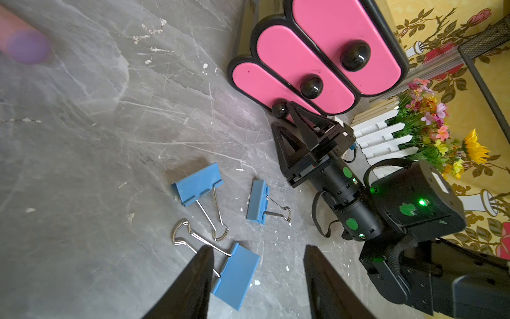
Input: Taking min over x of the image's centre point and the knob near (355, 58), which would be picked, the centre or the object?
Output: The centre
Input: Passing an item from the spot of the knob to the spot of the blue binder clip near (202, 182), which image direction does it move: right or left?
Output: Left
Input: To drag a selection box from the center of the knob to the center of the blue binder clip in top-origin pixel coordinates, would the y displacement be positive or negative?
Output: Positive
